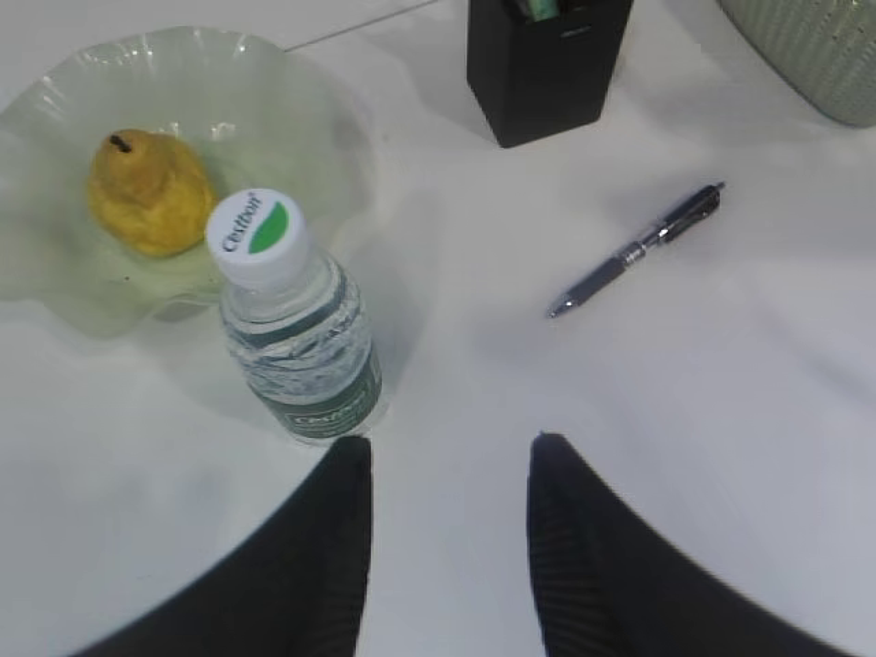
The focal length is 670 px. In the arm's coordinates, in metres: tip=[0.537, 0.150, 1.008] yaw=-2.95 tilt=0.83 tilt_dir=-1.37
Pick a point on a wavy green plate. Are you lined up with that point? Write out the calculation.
Wavy green plate: pixel (248, 103)
Going straight down, the gripper lands at: (447, 588)
Error right in the image ≈ -0.133 m
Error up in the image ≈ 0.296 m
Image right, in the arm's axes = (cos(yaw), sin(yaw)) = (cos(-2.95), sin(-2.95)) = (-0.982, -0.190)
Image up, in the arm's axes = (-sin(yaw), cos(yaw)) = (0.190, -0.982)
Move = error right × image right + error up × image up = -0.133 × (-0.982, -0.190) + 0.296 × (0.190, -0.982) = (0.187, -0.265) m
New position = tip + move = (0.537, 0.150) + (0.187, -0.265) = (0.724, -0.115) m
Distance to move = √(0.187² + (-0.265)²) = 0.324 m
Lined up (within 0.02 m)? 0.324 ≥ 0.02, so no
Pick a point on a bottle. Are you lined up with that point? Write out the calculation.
Bottle: pixel (293, 308)
Going straight down, the gripper lands at: (447, 588)
Error right in the image ≈ -0.056 m
Error up in the image ≈ 0.082 m
Image right, in the arm's axes = (cos(yaw), sin(yaw)) = (cos(-2.95), sin(-2.95)) = (-0.982, -0.190)
Image up, in the arm's axes = (-sin(yaw), cos(yaw)) = (0.190, -0.982)
Move = error right × image right + error up × image up = -0.056 × (-0.982, -0.190) + 0.082 × (0.190, -0.982) = (0.071, -0.070) m
New position = tip + move = (0.537, 0.150) + (0.071, -0.070) = (0.608, 0.080) m
Distance to move = √(0.071² + (-0.070)²) = 0.100 m
Lined up (within 0.02 m)? 0.100 ≥ 0.02, so no
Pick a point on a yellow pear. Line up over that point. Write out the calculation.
Yellow pear: pixel (151, 192)
Going straight down, the gripper lands at: (447, 588)
Error right in the image ≈ -0.163 m
Error up in the image ≈ 0.196 m
Image right, in the arm's axes = (cos(yaw), sin(yaw)) = (cos(-2.95), sin(-2.95)) = (-0.982, -0.190)
Image up, in the arm's axes = (-sin(yaw), cos(yaw)) = (0.190, -0.982)
Move = error right × image right + error up × image up = -0.163 × (-0.982, -0.190) + 0.196 × (0.190, -0.982) = (0.197, -0.162) m
New position = tip + move = (0.537, 0.150) + (0.197, -0.162) = (0.734, -0.012) m
Distance to move = √(0.197² + (-0.162)²) = 0.255 m
Lined up before moving (within 0.02 m)? 0.255 ≥ 0.02, so no
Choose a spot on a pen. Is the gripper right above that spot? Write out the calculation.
Pen: pixel (701, 205)
Going straight down, the gripper lands at: (447, 588)
Error right in the image ≈ 0.158 m
Error up in the image ≈ 0.220 m
Image right, in the arm's axes = (cos(yaw), sin(yaw)) = (cos(-2.95), sin(-2.95)) = (-0.982, -0.190)
Image up, in the arm's axes = (-sin(yaw), cos(yaw)) = (0.190, -0.982)
Move = error right × image right + error up × image up = 0.158 × (-0.982, -0.190) + 0.220 × (0.190, -0.982) = (-0.113, -0.246) m
New position = tip + move = (0.537, 0.150) + (-0.113, -0.246) = (0.424, -0.096) m
Distance to move = √((-0.113)² + (-0.246)²) = 0.271 m
Lined up (within 0.02 m)? 0.271 ≥ 0.02, so no
